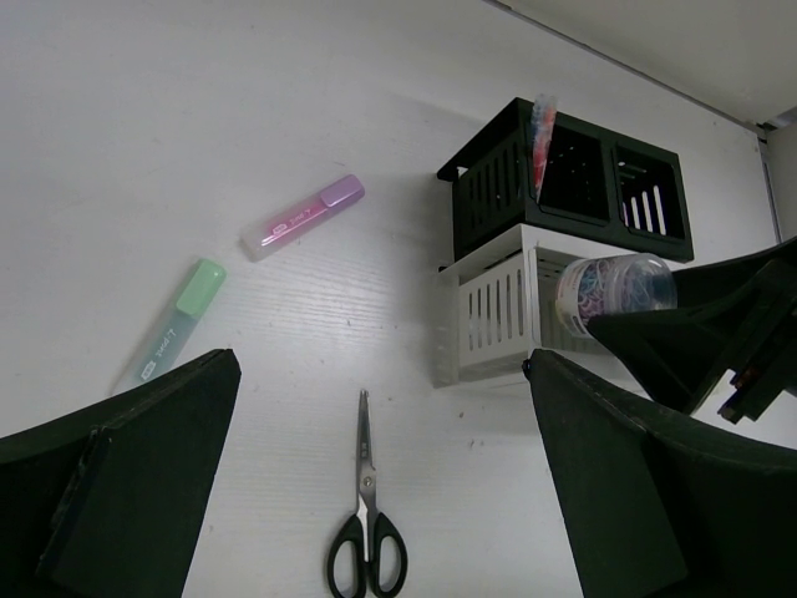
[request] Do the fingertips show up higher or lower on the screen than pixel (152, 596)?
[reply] In the shot, the fingertips appear higher than pixel (152, 596).
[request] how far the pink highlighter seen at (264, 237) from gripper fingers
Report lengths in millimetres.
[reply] Straight-line range from the fingertips to the pink highlighter seen at (264, 237): 268 mm.
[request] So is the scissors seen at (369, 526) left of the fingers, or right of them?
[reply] To reach the scissors seen at (369, 526), the hand has to go left.
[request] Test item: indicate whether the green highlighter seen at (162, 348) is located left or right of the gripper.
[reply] Measured against the claw, the green highlighter seen at (162, 348) lies left.
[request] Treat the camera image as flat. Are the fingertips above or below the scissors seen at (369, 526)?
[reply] In the camera image, the fingertips are above the scissors seen at (369, 526).
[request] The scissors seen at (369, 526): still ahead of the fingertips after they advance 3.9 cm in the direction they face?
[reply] no
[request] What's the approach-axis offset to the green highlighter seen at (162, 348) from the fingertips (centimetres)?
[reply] The forward offset of the green highlighter seen at (162, 348) from the gripper's fingertips along the approach axis is 10.7 cm.
